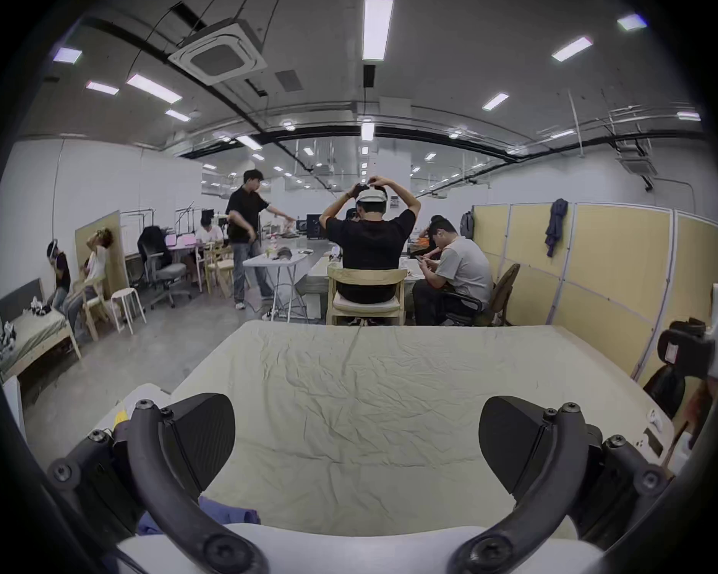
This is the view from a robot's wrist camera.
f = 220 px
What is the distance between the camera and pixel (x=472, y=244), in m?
1.466
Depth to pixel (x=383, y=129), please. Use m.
4.948
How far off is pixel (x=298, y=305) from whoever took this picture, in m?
2.079
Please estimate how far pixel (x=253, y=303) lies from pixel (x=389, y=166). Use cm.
557.6
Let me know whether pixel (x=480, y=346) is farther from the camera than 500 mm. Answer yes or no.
yes
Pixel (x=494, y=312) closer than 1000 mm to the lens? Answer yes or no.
no
